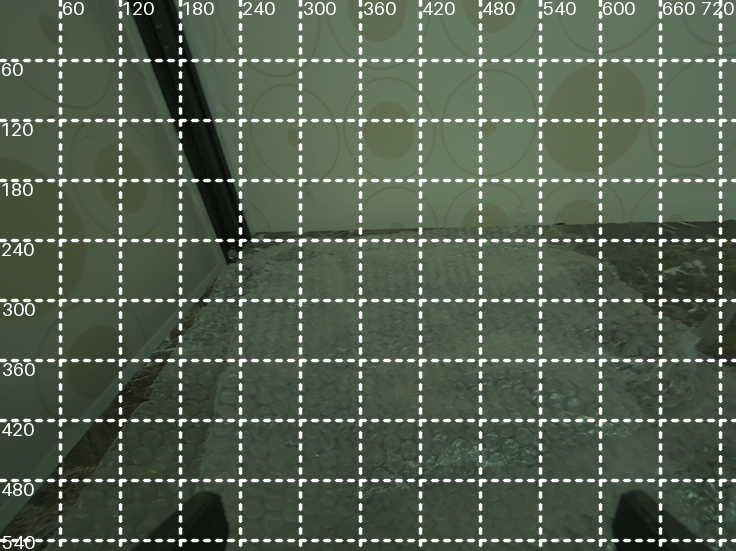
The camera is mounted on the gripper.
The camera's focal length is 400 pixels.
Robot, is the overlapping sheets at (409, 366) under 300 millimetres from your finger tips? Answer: yes
